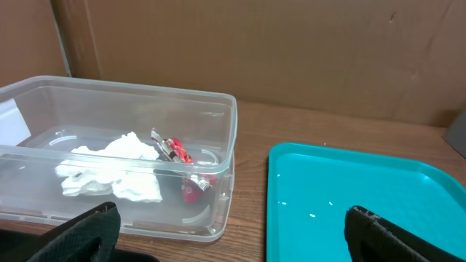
[request] For alignment with the white sticker, would you move the gripper left or right? Use a full sentence.
[reply] To bring the tool in line with the white sticker, nudge it left.
[request] What is the depth gap between the gripper fingertips and the white sticker, along the approach direction only in mm? Use a full sentence.
[reply] Counting only the direction the gripper points, the white sticker is ahead of the jaw tips by 222 millimetres.
[request] what's the forward distance to the small red-and-white wrapper from the fingertips along the tool axis
[mm] Use a full sentence.
[reply] Moving straight along its axis, the tool tip reaches the level of the small red-and-white wrapper after 228 millimetres.
[request] How far should you strafe to line up with the small red-and-white wrapper in mm? Use a full sentence.
[reply] With respect to the gripper tips, the lateral displacement of the small red-and-white wrapper is 86 millimetres left.
